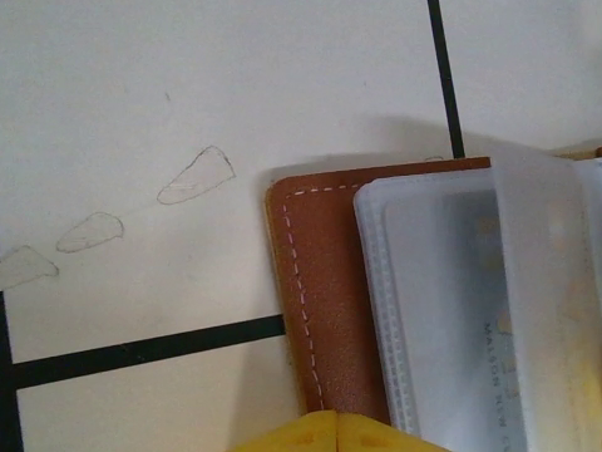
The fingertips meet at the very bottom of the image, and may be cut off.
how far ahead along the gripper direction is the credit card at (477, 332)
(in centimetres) I'd say 1.7cm.
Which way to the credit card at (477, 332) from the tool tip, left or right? Right, I think.
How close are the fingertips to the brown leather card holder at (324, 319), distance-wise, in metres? Close to 0.023m.
